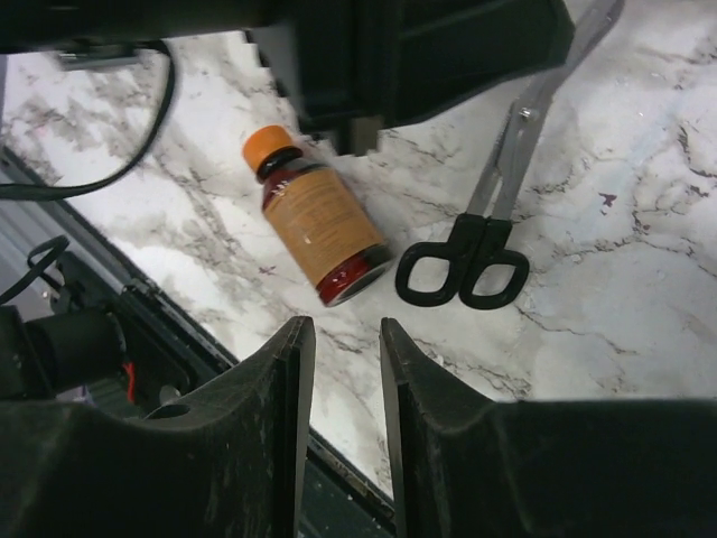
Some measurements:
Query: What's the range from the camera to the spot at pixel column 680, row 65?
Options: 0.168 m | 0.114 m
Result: 0.168 m
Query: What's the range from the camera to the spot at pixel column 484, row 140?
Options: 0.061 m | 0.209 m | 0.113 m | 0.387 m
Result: 0.209 m
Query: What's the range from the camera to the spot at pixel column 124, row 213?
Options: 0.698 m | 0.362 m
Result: 0.362 m
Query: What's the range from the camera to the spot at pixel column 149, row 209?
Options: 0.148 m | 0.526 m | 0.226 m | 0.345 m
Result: 0.345 m
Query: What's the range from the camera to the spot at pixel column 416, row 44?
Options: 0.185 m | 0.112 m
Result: 0.112 m
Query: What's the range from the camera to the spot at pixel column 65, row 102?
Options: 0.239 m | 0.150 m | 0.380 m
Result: 0.380 m
